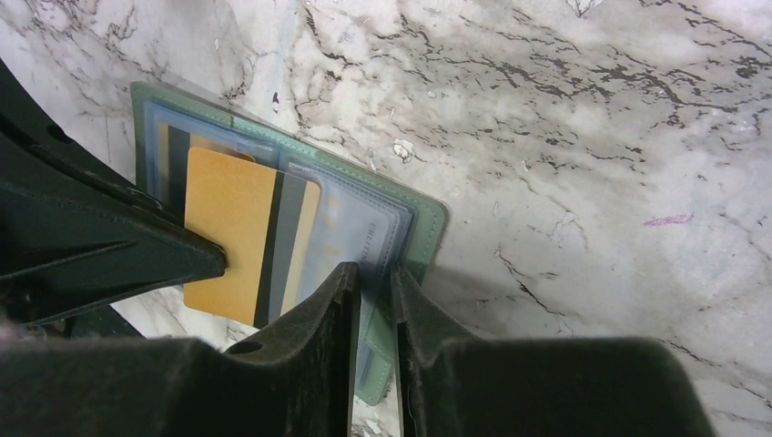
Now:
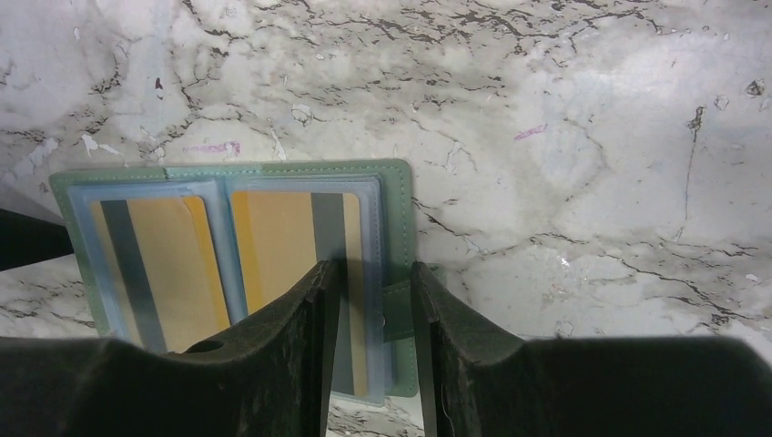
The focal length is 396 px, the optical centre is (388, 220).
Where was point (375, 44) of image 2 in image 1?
[494, 89]
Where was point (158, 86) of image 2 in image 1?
[275, 100]
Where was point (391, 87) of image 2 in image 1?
[504, 139]
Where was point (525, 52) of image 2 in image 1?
[683, 124]
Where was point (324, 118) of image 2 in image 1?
[425, 159]
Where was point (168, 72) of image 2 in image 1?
[285, 88]
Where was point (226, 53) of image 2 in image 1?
[339, 77]
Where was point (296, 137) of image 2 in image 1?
[394, 171]
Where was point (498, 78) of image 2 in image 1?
[638, 150]
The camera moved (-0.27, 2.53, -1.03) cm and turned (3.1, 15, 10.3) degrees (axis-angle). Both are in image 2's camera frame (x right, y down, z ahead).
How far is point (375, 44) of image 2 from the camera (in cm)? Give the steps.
Same point in image 1: (494, 89)
Lens distortion: small
Without the rotation = (494, 89) rotated by (-3.1, -15, -10.3) degrees = (366, 109)
Shift in y = 109 - 44 = 65 px
Pixels from centre = 109 - 220 = -111 px
Depth = (focal length * move down - pixels from centre * move ahead) / shift = (396 * 2.53 - (-111) * (-1.03)) / 65 = (1001.88 - 114.33) / 65 = 887.55 / 65 = 13.7 cm
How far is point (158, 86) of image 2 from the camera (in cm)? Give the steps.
Same point in image 1: (275, 100)
Lens distortion: small
Without the rotation = (275, 100) rotated by (-3.1, -15, -10.3) degrees = (133, 144)
Shift in y = 144 - 86 = 58 px
Pixels from centre = 144 - 220 = -76 px
Depth = (focal length * move down - pixels from centre * move ahead) / shift = (396 * 2.53 - (-76) * (-1.03)) / 58 = (1001.88 - 78.28) / 58 = 923.6 / 58 = 15.9 cm
